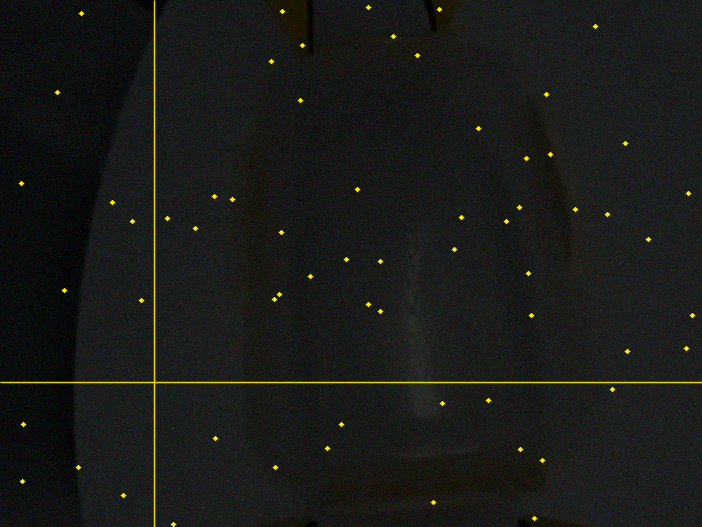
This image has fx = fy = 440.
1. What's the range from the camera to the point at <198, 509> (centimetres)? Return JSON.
{"estimate_cm": 18.3}
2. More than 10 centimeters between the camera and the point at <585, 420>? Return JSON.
{"estimate": true}
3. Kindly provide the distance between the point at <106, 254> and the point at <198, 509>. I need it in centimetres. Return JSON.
{"estimate_cm": 16.4}
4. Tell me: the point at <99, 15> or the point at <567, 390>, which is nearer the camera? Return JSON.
{"estimate": "point at <567, 390>"}
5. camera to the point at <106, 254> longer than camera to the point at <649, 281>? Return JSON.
{"estimate": true}
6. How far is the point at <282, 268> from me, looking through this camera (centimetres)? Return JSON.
{"estimate_cm": 20.4}
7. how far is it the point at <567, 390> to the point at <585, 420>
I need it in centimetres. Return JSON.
{"estimate_cm": 1.9}
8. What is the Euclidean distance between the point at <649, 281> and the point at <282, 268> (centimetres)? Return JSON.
{"estimate_cm": 18.9}
